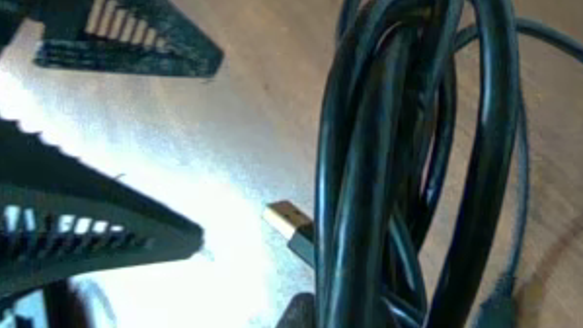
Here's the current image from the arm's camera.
Between the point at (137, 178) and the point at (170, 215), the one that lies farther from the camera is the point at (137, 178).
Between the point at (162, 166) and the point at (363, 291), the nearer to the camera turns out to be the point at (363, 291).
From the camera's viewpoint, the closer of the point at (75, 75) and the point at (229, 321) is the point at (229, 321).
The distance between the camera and the point at (59, 237) comes out to 7.9 inches.
